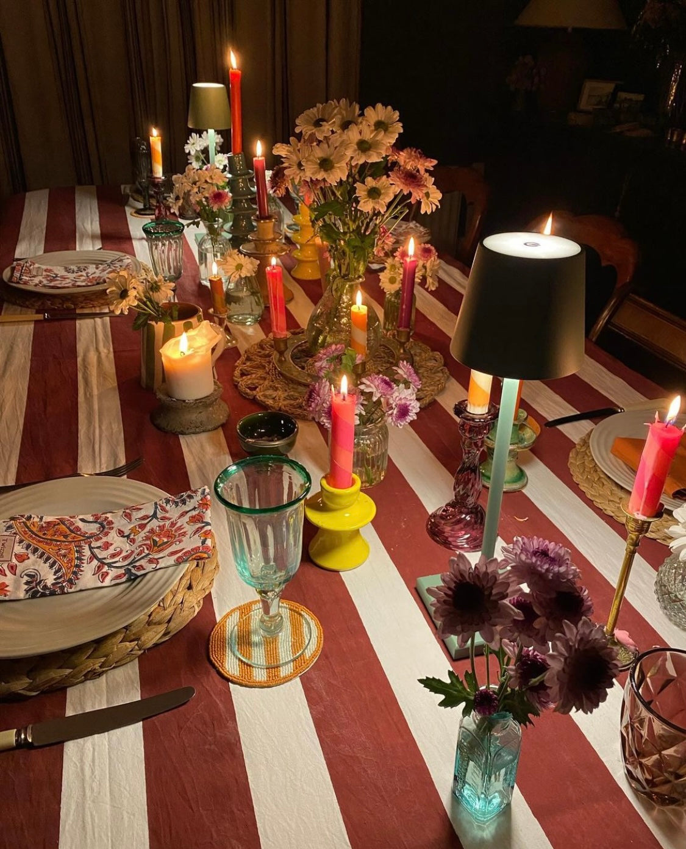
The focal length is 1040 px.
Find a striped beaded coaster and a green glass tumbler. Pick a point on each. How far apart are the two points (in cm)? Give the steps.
Striped beaded coaster: pixel (267, 649), depth ≈ 96.5 cm
Green glass tumbler: pixel (265, 548), depth ≈ 91.9 cm
Difference across the image ≈ 9.8 cm
Depth difference = 96.5 − 91.9 = 4.6 cm
Distance = √(difference across the image² + depth difference²) = √(9.8² + 4.6²) = 10.8 cm
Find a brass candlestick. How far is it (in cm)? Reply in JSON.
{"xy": [622, 580], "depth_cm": 90.7}
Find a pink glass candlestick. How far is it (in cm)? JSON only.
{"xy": [465, 487], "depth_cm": 110.1}
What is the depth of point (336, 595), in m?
1.03
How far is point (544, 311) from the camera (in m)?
0.85
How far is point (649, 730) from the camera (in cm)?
81.8
